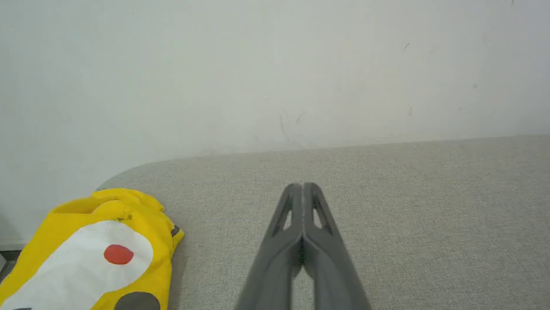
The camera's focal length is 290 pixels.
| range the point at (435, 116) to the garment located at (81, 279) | 61 centimetres |
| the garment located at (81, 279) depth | 22 centimetres |
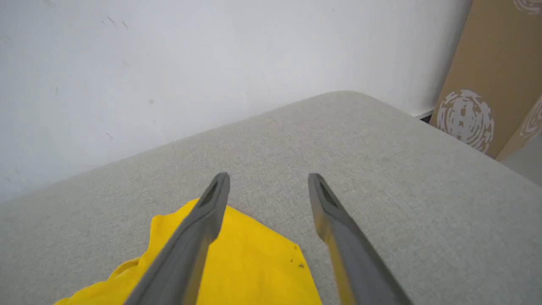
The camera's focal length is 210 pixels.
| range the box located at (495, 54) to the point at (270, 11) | 62 centimetres |
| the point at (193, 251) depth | 7 centimetres |
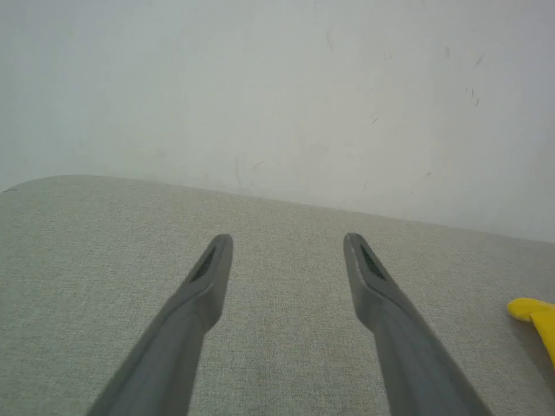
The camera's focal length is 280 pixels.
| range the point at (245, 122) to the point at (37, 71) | 34 centimetres |
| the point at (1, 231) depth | 29 centimetres |
